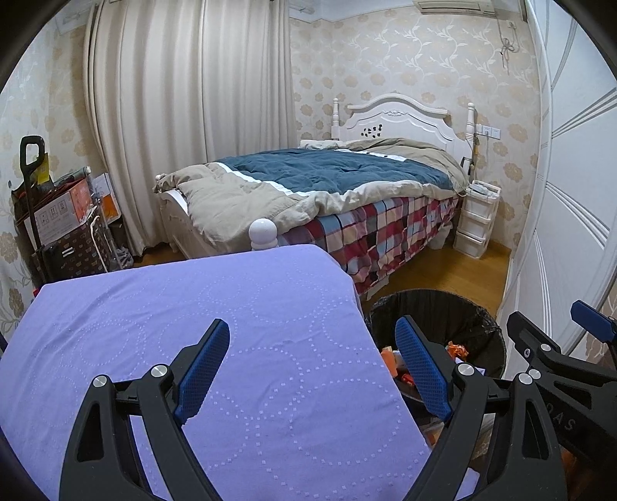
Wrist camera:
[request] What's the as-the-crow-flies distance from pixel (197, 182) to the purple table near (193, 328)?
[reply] 778 millimetres
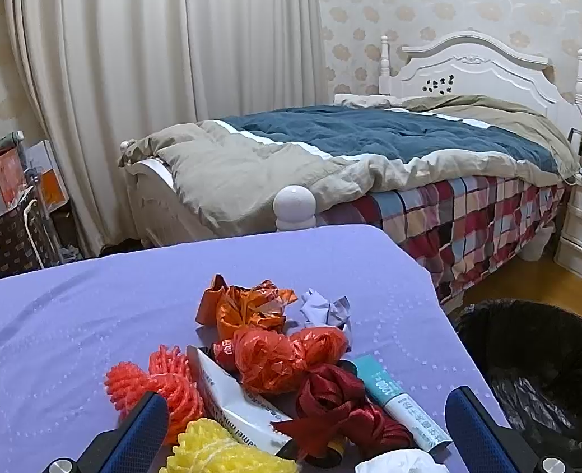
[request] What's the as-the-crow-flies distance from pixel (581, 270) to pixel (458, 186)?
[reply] 1296 millimetres
